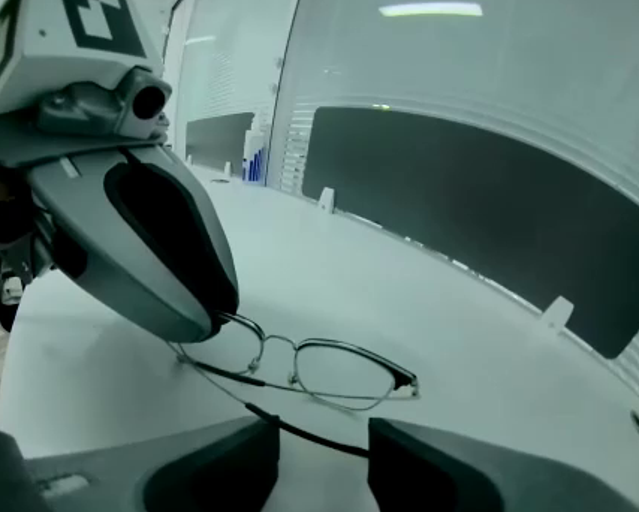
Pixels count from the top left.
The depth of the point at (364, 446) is 4.0 in.
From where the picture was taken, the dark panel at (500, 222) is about 12.9 in away.
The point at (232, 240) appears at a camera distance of 13.3 in.
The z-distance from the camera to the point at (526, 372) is 6.8 in.
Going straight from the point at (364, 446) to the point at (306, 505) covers 1.9 in.
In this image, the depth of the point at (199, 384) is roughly 4.8 in.
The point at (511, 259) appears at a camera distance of 12.7 in.
